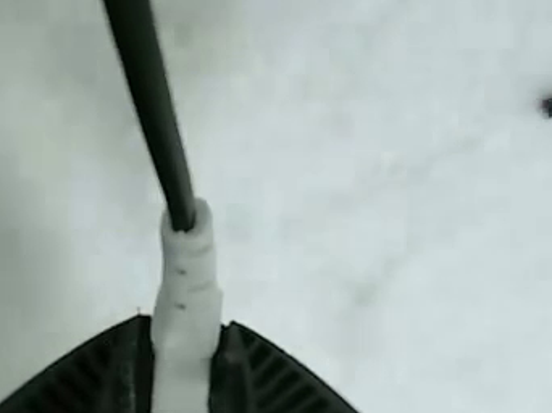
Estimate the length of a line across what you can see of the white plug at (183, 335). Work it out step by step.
Actual size ≈ 1.1 cm
Edge pixels: (152, 334), (218, 338)
Size in the image = sqrt((218 - 152)^2 + (338 - 334)^2) = 66 px
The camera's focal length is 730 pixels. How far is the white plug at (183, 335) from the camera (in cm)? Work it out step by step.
Distance = focal length * actual size / size in the image = 730 * 1.1 / 66 = 12.2 cm
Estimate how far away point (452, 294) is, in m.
0.178
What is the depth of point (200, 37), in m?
0.160
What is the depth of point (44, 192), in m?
0.173
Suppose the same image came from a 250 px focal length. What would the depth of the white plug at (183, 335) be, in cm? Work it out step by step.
Distance = focal length * actual size / size in the image = 250 * 1.1 / 66 = 4.2 cm
